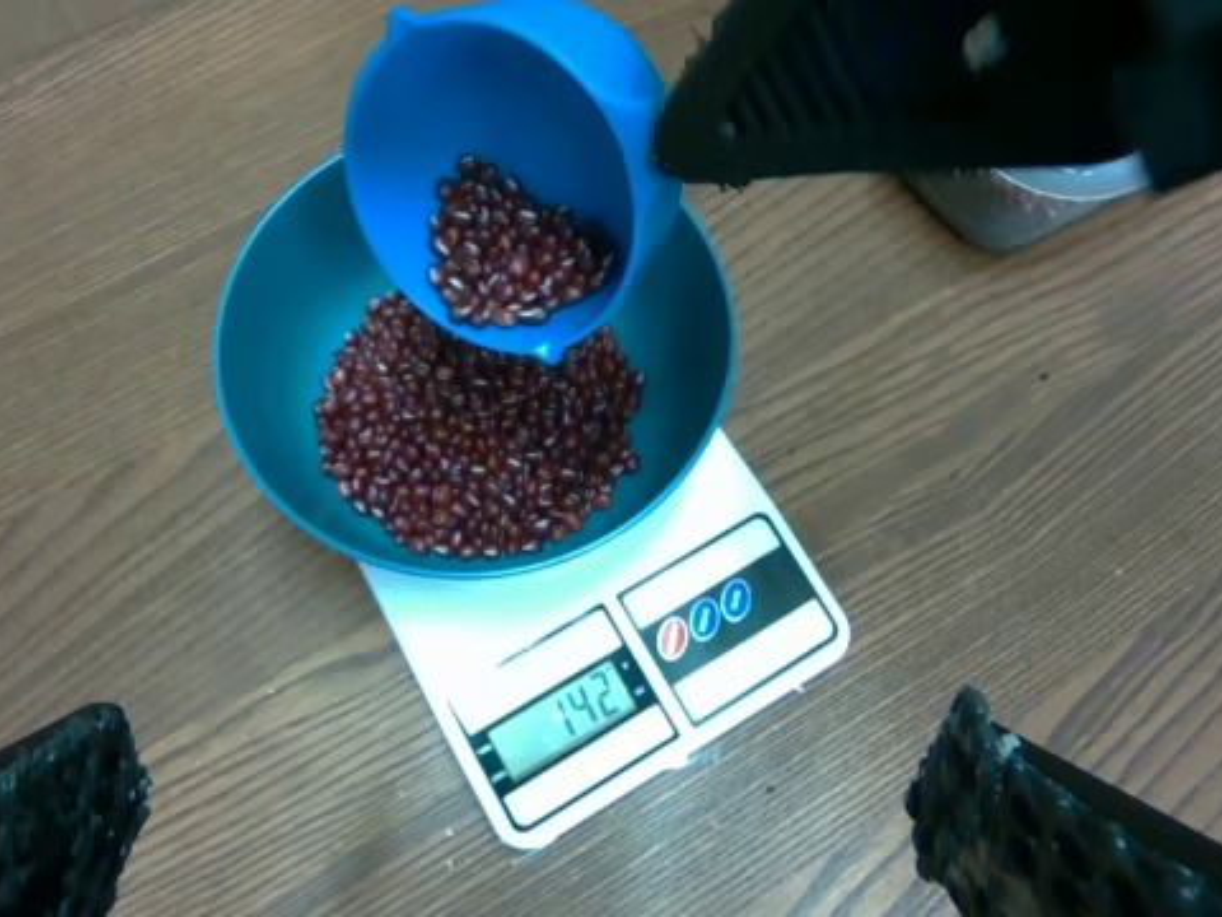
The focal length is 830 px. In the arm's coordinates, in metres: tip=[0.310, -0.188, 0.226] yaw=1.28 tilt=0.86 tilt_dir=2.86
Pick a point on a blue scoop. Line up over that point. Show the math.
Blue scoop: pixel (502, 177)
Spot straight below the gripper: (546, 792)
Gap right in the picture: about -0.012 m
Gap up in the picture: about 0.156 m
Picture right, in the arm's axes = (cos(yaw), sin(yaw)) = (cos(1.28), sin(1.28)) = (0.287, 0.958)
Picture up, in the arm's axes = (-sin(yaw), cos(yaw)) = (-0.958, 0.287)
Move = gap right * picture right + gap up * picture up = -0.012 * (0.287, 0.958) + 0.156 * (-0.958, 0.287) = (-0.153, 0.033) m
New position = tip + move = (0.310, -0.188) + (-0.153, 0.033) = (0.157, -0.155) m
Distance to move = sqrt((-0.153)^2 + 0.033^2) = 0.157 m
Lined up before moving (within 0.02 m)? 0.157 >= 0.02, so no
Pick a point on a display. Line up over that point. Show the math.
Display: pixel (563, 709)
Spot straight below the gripper: (546, 792)
Gap right in the picture: about 0.007 m
Gap up in the picture: about 0.028 m
Picture right, in the arm's axes = (cos(yaw), sin(yaw)) = (cos(1.28), sin(1.28)) = (0.287, 0.958)
Picture up, in the arm's axes = (-sin(yaw), cos(yaw)) = (-0.958, 0.287)
Move = gap right * picture right + gap up * picture up = 0.007 * (0.287, 0.958) + 0.028 * (-0.958, 0.287) = (-0.025, 0.015) m
New position = tip + move = (0.310, -0.188) + (-0.025, 0.015) = (0.285, -0.173) m
Distance to move = sqrt((-0.025)^2 + 0.015^2) = 0.029 m
Lined up before moving (within 0.02 m)? 0.029 >= 0.02, so no
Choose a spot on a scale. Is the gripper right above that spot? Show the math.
Scale: pixel (749, 599)
Spot straight below the gripper: (546, 792)
Gap right in the picture: about 0.078 m
Gap up in the picture: about 0.068 m
Picture right, in the arm's axes = (cos(yaw), sin(yaw)) = (cos(1.28), sin(1.28)) = (0.287, 0.958)
Picture up, in the arm's axes = (-sin(yaw), cos(yaw)) = (-0.958, 0.287)
Move = gap right * picture right + gap up * picture up = 0.078 * (0.287, 0.958) + 0.068 * (-0.958, 0.287) = (-0.043, 0.094) m
New position = tip + move = (0.310, -0.188) + (-0.043, 0.094) = (0.267, -0.094) m
Distance to move = sqrt((-0.043)^2 + 0.094^2) = 0.103 m
Lined up (within 0.02 m)? 0.103 >= 0.02, so no
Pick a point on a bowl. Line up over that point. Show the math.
Bowl: pixel (278, 383)
Spot straight below the gripper: (546, 792)
Gap right in the picture: about -0.095 m
Gap up in the picture: about 0.133 m
Picture right, in the arm's axes = (cos(yaw), sin(yaw)) = (cos(1.28), sin(1.28)) = (0.287, 0.958)
Picture up, in the arm's axes = (-sin(yaw), cos(yaw)) = (-0.958, 0.287)
Move = gap right * picture right + gap up * picture up = -0.095 * (0.287, 0.958) + 0.133 * (-0.958, 0.287) = (-0.155, -0.053) m
New position = tip + move = (0.310, -0.188) + (-0.155, -0.053) = (0.155, -0.241) m
Distance to move = sqrt((-0.155)^2 + (-0.053)^2) = 0.164 m
Lined up before moving (within 0.02 m)? 0.164 >= 0.02, so no
